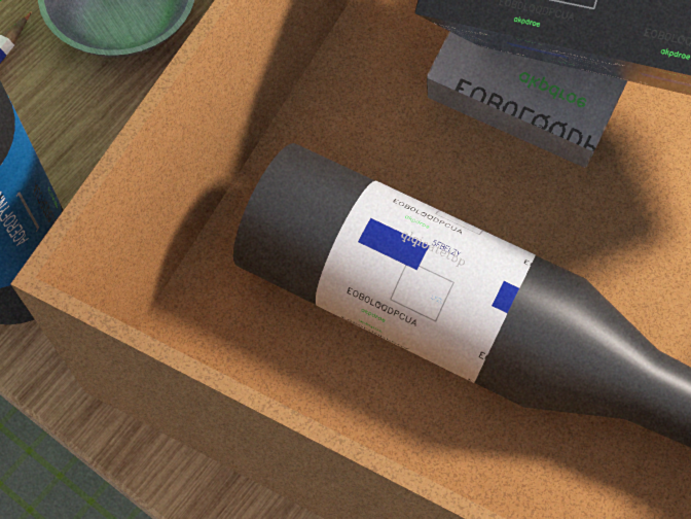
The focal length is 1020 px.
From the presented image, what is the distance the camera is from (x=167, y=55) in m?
0.52

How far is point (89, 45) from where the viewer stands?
51.2cm

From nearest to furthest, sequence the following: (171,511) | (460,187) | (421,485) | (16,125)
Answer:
(421,485) → (16,125) → (171,511) → (460,187)

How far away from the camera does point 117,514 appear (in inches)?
41.02

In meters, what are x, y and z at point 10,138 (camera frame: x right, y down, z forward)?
(-0.119, -0.043, 0.364)

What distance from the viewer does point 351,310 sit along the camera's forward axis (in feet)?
1.39

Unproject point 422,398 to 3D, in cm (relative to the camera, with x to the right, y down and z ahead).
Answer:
(3.4, 6.1, 44.7)

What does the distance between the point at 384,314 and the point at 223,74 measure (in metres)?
0.12

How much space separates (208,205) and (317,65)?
0.10 m

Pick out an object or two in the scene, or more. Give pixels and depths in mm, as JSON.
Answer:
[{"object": "bottle", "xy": [482, 308], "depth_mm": 403}]

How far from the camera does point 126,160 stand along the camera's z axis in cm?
36.5

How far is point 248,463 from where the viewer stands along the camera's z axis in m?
0.41

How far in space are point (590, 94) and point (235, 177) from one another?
17.3cm

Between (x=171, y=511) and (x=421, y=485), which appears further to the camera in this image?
(x=171, y=511)

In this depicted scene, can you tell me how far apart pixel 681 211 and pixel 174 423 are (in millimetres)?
260

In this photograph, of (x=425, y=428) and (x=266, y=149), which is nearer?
(x=425, y=428)

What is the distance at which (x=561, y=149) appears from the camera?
489 mm

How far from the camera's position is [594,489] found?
0.43 metres
